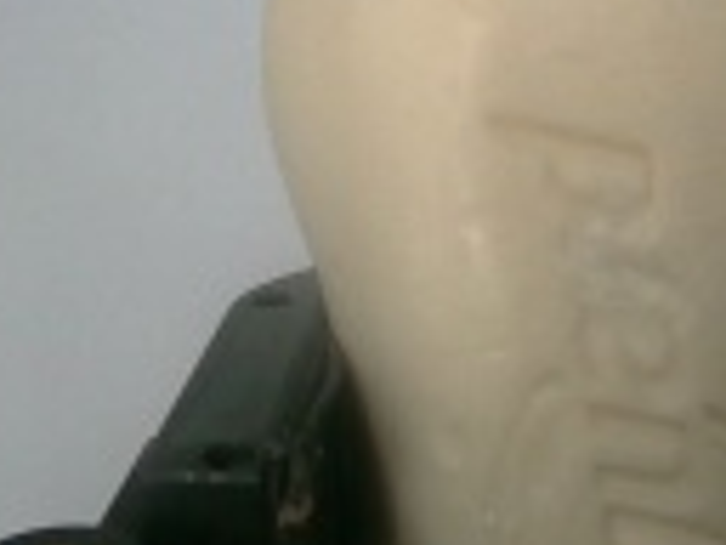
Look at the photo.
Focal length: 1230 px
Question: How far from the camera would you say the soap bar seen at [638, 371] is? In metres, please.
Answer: That's 0.066 metres.

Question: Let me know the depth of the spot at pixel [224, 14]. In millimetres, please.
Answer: I'd estimate 218 millimetres.

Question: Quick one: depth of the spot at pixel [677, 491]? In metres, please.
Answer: Close to 0.068 metres.

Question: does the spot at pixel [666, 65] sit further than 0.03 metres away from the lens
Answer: yep

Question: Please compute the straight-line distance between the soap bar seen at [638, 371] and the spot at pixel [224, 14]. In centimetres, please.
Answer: roughly 16.4 centimetres

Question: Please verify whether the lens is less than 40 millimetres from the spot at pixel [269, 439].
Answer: nope

